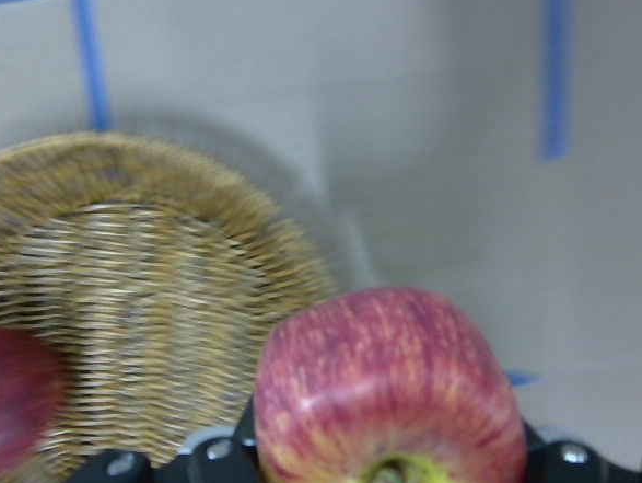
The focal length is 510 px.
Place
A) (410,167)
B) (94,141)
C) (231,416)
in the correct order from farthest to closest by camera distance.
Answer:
(231,416)
(410,167)
(94,141)

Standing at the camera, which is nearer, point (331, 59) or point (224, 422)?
point (331, 59)

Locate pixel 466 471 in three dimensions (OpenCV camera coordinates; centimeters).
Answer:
(3.1, 4.9, 10.9)

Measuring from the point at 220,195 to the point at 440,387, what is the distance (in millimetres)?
188

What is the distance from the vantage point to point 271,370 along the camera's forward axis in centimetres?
11.9

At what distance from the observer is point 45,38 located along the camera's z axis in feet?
0.905

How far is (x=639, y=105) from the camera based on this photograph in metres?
0.265

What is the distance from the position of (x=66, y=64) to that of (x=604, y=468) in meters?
0.299

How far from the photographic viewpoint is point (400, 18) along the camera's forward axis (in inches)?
10.33

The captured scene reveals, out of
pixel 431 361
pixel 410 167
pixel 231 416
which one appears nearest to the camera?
pixel 431 361

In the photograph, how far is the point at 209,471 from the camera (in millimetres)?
103

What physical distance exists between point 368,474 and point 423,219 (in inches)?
7.64

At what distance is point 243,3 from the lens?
10.46 inches

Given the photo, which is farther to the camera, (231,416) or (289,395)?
(231,416)

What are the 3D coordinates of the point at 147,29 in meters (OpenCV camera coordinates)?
(-0.093, -0.113, 0.272)

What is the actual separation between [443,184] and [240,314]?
135mm

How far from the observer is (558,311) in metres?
0.293

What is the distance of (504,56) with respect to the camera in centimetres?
26.4

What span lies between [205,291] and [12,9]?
7.21 inches

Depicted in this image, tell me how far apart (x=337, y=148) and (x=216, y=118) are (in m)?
0.069

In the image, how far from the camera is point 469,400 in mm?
107

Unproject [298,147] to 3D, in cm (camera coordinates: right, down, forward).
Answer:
(-1.3, -5.2, 28.1)
